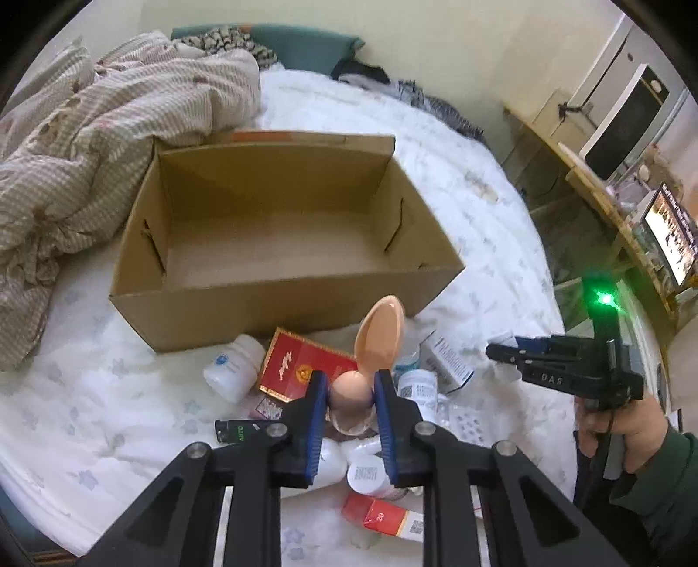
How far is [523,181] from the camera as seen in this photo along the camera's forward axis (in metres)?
0.976

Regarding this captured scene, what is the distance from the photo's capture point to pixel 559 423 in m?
0.293

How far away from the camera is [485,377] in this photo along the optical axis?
0.294 meters

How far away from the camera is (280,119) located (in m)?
0.473

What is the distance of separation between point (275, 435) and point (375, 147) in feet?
1.224

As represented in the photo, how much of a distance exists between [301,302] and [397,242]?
167 millimetres

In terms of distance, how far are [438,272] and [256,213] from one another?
24.1 cm

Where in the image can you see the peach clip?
[374,345]

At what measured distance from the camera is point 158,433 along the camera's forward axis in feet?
0.548

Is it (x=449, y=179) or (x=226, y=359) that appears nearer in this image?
(x=226, y=359)

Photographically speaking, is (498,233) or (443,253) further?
(498,233)

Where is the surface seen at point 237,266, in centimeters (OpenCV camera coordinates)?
(-12.6, -4.3, 28.0)

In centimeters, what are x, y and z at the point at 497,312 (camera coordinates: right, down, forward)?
(22.2, 1.1, 36.1)

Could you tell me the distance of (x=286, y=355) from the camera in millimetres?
214

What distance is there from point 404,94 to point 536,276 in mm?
804

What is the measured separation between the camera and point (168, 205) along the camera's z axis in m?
0.256

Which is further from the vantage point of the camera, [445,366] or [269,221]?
[269,221]

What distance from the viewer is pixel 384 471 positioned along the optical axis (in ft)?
0.547

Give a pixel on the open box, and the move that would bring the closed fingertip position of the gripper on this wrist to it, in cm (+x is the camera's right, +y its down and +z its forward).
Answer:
(279, 244), offset (-8.4, -10.7, 17.9)
